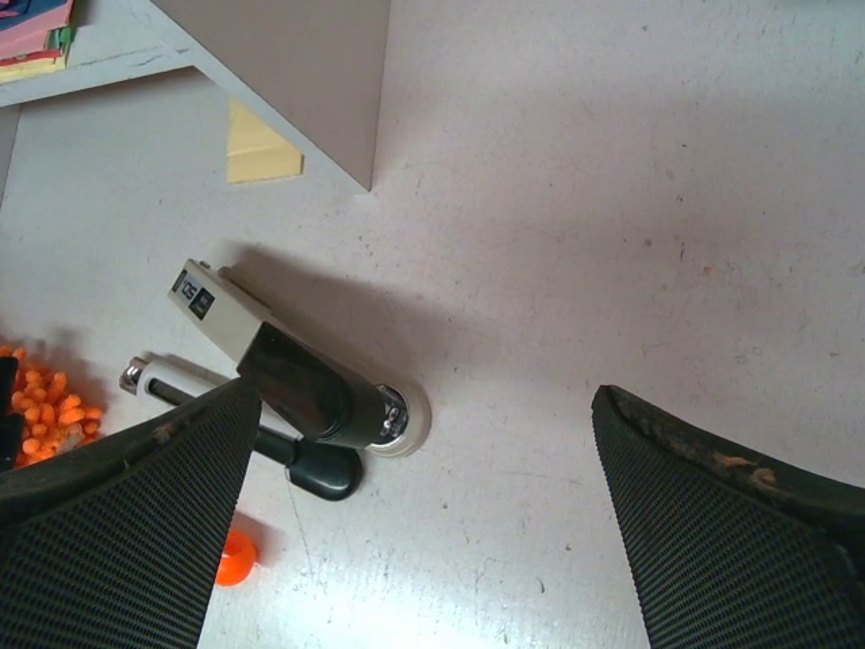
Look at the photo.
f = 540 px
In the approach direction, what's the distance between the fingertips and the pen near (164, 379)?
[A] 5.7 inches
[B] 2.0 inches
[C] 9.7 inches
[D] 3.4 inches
[D]
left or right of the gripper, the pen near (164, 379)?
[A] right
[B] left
[B]
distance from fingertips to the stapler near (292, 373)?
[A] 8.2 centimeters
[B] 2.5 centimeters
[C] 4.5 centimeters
[A]
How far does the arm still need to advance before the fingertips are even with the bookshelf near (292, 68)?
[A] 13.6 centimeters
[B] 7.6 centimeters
[A]
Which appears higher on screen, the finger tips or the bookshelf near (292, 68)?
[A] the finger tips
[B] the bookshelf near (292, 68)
[B]
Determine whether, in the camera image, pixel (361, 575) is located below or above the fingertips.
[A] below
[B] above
[A]
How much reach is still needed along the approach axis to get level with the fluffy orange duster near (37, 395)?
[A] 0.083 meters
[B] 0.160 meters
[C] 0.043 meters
[A]
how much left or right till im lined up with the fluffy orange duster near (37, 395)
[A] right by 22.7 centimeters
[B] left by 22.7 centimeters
[B]
